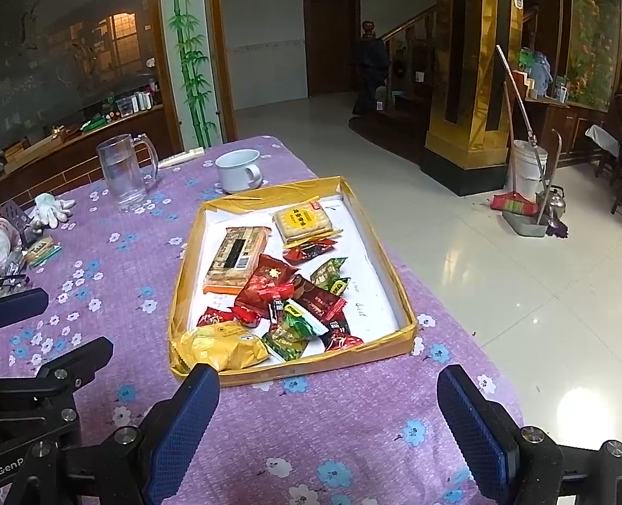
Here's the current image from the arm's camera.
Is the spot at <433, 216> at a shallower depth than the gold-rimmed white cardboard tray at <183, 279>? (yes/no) no
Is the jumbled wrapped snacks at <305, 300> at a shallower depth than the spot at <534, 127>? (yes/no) yes
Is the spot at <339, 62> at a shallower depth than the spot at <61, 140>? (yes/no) no
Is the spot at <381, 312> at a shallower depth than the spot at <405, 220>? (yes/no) yes
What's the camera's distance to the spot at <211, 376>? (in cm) 11.2cm
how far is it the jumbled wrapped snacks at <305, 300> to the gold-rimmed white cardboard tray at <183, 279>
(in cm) 14.9cm
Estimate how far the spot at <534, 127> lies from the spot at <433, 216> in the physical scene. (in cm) 124.6cm
